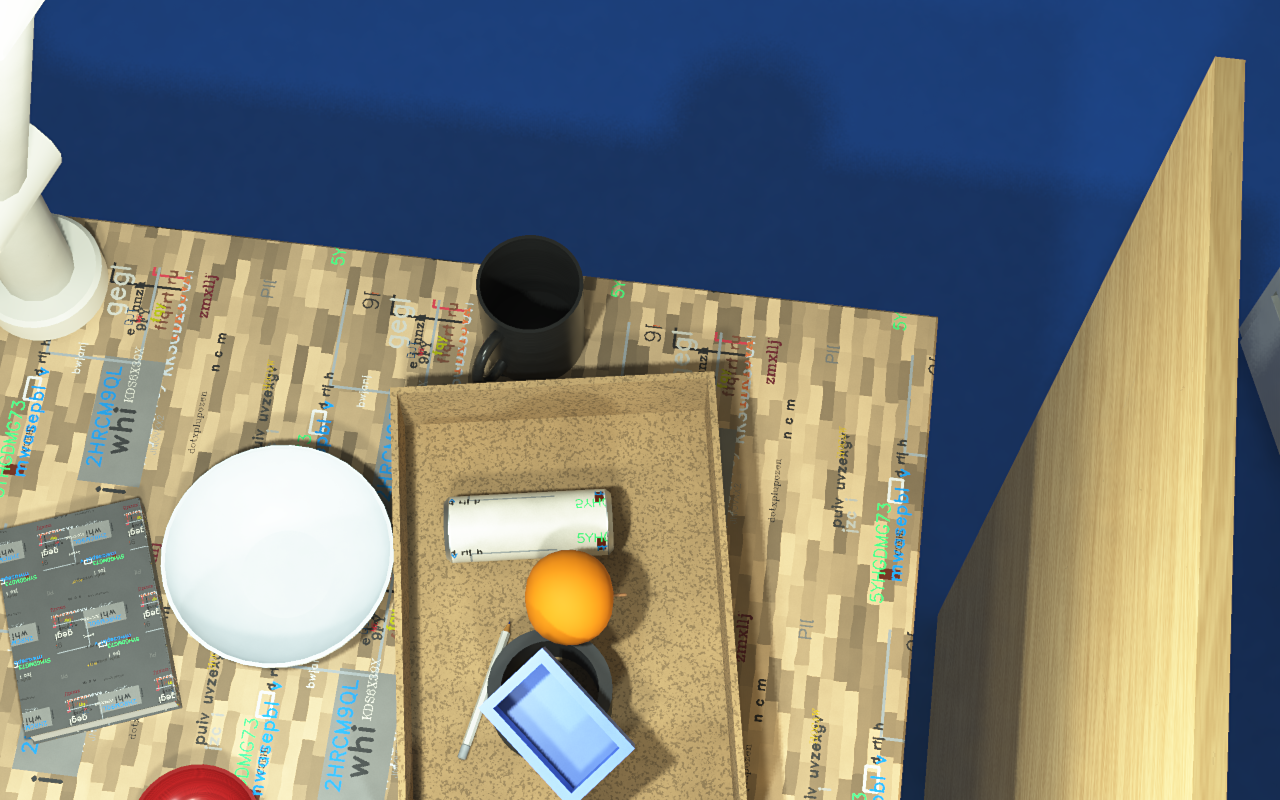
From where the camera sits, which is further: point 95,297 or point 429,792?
point 95,297

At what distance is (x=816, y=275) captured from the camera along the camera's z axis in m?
2.903

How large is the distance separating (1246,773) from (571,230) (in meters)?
1.085

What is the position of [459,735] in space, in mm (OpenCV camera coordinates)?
(-142, 264, 1755)

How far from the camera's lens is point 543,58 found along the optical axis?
301.5 centimetres

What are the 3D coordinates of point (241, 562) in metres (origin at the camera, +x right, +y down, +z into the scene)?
(-0.322, 0.131, 1.803)

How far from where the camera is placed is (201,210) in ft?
9.602

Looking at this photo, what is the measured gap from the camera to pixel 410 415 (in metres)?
1.828

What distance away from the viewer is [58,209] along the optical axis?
2.925 meters

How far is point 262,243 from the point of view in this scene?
6.270 ft

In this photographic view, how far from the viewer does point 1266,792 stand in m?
2.663

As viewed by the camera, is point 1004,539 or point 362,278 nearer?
point 362,278

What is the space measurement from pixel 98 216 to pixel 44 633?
4.138 feet

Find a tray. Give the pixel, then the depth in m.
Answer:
(557, 726), 1.701 m

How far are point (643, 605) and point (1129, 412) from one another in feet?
1.379

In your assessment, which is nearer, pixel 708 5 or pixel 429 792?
pixel 429 792

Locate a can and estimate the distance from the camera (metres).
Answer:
[527, 525], 1.764 metres

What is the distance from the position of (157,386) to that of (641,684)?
477 millimetres

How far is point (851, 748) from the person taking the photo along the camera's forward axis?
1.758 m
